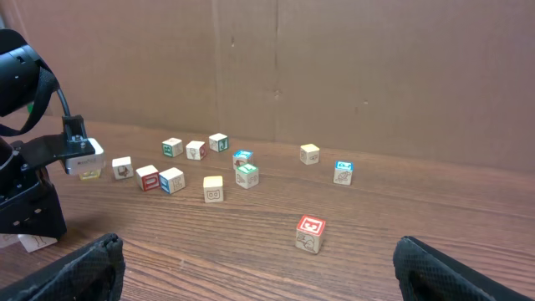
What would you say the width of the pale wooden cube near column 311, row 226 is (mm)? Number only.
32
